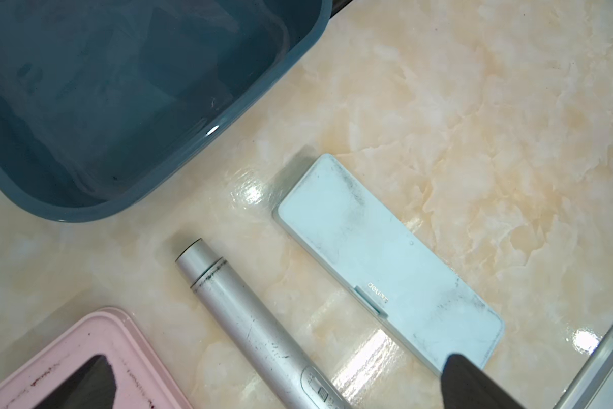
Prompt: Need to align with the dark blue bin at x=86, y=53: what's my horizontal and vertical correction?
Response: 0.154 m to the left and 0.051 m up in the gripper frame.

Prompt: Please say if the white case at x=424, y=305 is on the left or right of the tool.
Response: Confirmed: right.

Prompt: how far forward must the claw go to be level with the white case at x=424, y=305
Response: 0.130 m in the pointing direction.

Prompt: camera to the dark blue bin at x=86, y=53 distance pls
Response: Roughly 0.273 m from the viewpoint.

